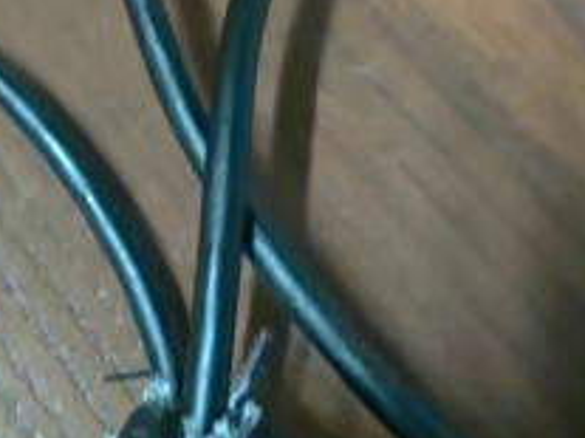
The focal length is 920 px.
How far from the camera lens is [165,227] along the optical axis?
0.11 meters

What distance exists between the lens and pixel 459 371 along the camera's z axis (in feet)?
0.37

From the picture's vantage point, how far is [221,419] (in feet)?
0.31

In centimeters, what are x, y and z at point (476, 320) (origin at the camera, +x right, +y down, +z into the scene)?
(2.2, 1.2, 11.5)

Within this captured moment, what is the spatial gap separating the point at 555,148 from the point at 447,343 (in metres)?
0.03

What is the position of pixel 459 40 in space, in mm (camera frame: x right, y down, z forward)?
(22, -24, 127)

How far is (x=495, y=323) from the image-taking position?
0.379 ft

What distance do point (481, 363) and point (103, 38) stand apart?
62 mm

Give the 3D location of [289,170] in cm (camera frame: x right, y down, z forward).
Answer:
(-0.1, -0.6, 11.6)

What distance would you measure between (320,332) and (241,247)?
0.52 inches

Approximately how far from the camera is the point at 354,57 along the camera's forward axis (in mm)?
123

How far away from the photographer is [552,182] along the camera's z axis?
0.12 metres

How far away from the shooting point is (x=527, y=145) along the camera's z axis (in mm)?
124

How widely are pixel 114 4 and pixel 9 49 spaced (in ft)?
0.05

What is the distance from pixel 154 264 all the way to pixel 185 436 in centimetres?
2.5

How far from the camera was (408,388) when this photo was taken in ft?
0.35

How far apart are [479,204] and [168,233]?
4.0 cm

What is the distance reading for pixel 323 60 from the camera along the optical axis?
0.400 feet
